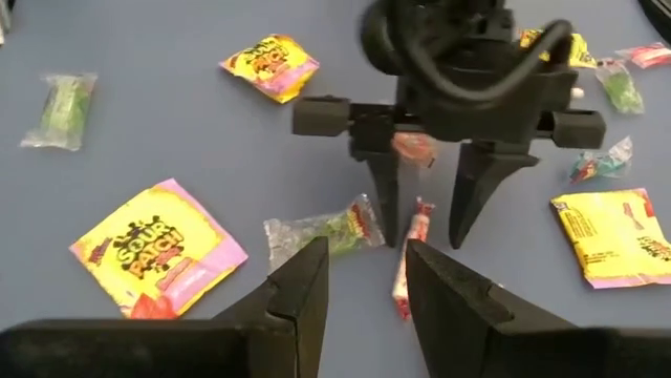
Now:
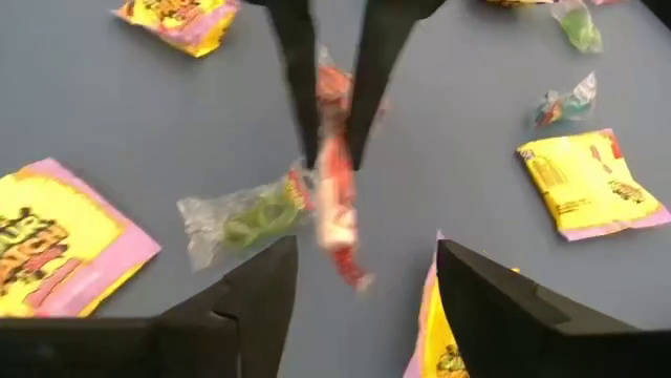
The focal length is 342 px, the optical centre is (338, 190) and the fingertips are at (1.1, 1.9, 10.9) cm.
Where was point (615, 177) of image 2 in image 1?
[646, 234]
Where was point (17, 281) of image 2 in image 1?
[151, 270]
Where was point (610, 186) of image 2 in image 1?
[640, 242]
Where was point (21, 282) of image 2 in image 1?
[154, 271]
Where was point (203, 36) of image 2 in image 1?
[287, 86]
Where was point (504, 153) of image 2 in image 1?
[540, 204]
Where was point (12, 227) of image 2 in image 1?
[147, 229]
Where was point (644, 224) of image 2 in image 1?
[668, 280]
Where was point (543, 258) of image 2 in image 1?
[569, 301]
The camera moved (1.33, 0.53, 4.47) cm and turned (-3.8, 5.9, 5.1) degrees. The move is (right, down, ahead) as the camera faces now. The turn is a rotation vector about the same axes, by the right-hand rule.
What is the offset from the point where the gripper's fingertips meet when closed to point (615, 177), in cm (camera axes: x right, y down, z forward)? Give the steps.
Same point in image 1: (646, 234)
Lens distortion: small
Corrected for the turn = (646, 234) rotated by (3.8, -5.9, -5.1) degrees = (588, 185)
Disparity in x = 588 − 615 = -27 px
Pixels from centre = 588 − 338 = 250 px
Depth = (focal length × move right − pixels from centre × move ahead) ÷ disparity = (342 × 1.33 − 250 × 4.47) ÷ (-27) = (454.86 − 1117.5) ÷ (-27) = -662.64 ÷ (-27) = 24.5 cm
Right of the camera ≈ 20.2 cm
Down from the camera ≈ -0.9 cm
From the fingertips = (right, down, depth) − fingertips = (20.2, -0.9, 24.5) − (1.1, 1.9, 10.9) = (19.1, -2.8, 13.6) cm
Would the fingertips close on that exact spot? no
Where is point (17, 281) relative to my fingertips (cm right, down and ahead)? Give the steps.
Same point in image 1: (151, 270)
Lens distortion: small
Corrected for the turn = (151, 270) rotated by (3.8, -5.9, -5.1) degrees = (113, 269)
Disparity in x = 113 − 17 = 96 px
Pixels from centre = 113 − 338 = -225 px
Depth = (focal length × move right − pixels from centre × move ahead) ÷ disparity = (342 × 1.33 − (-225) × 4.47) ÷ 96 = (454.86 − (-1005.75)) ÷ 96 = 1460.61 ÷ 96 = 15.2 cm
Right of the camera ≈ -14.5 cm
Down from the camera ≈ 4.1 cm
From the fingertips = (right, down, depth) − fingertips = (-14.5, 4.1, 15.2) − (1.1, 1.9, 10.9) = (-15.6, 2.2, 4.3) cm
Would the fingertips close on that exact spot? no
